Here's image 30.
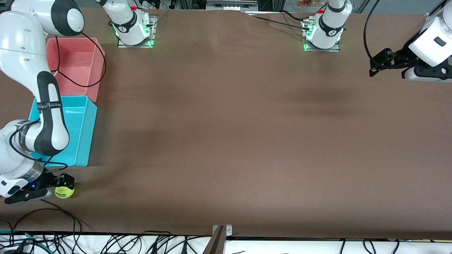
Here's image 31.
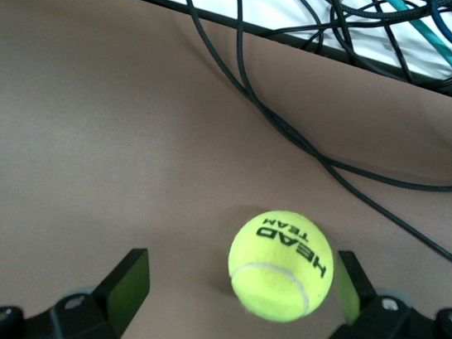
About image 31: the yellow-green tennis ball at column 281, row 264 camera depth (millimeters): 180
